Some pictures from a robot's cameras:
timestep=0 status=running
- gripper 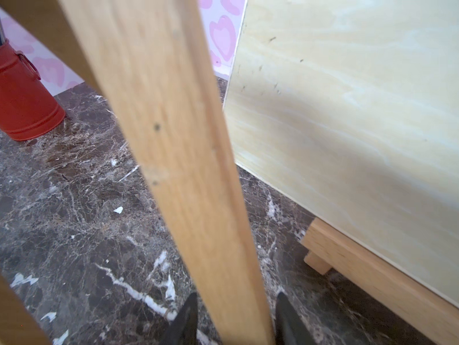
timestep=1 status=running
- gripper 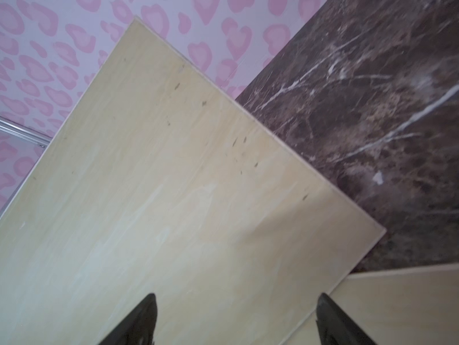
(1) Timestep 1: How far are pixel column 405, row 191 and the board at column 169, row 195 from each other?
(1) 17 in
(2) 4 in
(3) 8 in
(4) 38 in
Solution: 3
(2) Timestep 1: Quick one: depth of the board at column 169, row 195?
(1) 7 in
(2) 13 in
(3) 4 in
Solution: 1
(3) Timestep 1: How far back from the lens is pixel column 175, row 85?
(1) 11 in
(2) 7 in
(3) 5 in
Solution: 2
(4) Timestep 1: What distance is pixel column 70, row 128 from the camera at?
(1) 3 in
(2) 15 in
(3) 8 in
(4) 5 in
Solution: 3
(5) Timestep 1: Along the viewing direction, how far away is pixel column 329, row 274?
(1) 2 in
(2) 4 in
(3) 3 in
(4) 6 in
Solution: 4
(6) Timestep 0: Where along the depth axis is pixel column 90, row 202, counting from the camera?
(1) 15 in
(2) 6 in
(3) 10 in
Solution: 3
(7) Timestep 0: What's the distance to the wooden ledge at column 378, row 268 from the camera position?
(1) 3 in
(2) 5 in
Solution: 2
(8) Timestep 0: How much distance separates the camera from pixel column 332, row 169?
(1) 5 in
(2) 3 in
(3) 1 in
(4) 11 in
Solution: 1
